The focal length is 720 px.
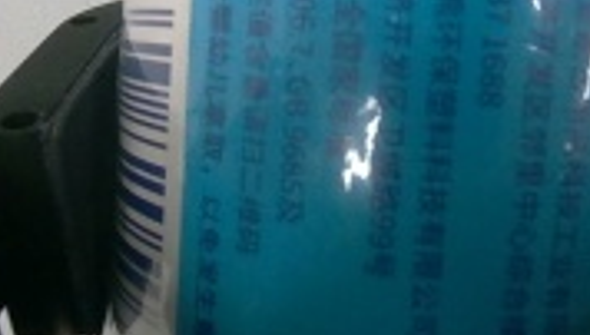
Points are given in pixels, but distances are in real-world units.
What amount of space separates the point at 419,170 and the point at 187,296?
2.8 cm

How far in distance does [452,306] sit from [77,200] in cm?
4.3

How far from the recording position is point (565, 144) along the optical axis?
0.067 metres

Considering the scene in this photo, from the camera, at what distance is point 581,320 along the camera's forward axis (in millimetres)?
71

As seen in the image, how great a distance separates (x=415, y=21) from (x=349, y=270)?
0.024m

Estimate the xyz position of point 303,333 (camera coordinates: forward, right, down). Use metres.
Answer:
(0.071, 0.001, 0.016)

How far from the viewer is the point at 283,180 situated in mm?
71

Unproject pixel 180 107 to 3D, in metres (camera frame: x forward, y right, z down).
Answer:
(0.076, -0.012, -0.006)

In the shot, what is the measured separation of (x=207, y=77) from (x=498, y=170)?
0.099 ft

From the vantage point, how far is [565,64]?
0.215ft

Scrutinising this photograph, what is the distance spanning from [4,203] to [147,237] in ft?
0.051

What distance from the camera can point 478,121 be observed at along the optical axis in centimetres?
6.6

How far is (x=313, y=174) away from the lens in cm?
7.0

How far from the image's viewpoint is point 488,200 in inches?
2.64

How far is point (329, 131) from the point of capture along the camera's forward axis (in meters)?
0.069

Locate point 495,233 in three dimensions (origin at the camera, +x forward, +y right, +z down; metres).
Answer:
(0.067, 0.019, 0.006)

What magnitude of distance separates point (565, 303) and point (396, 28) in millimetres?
31

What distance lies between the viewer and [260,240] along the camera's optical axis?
0.072m
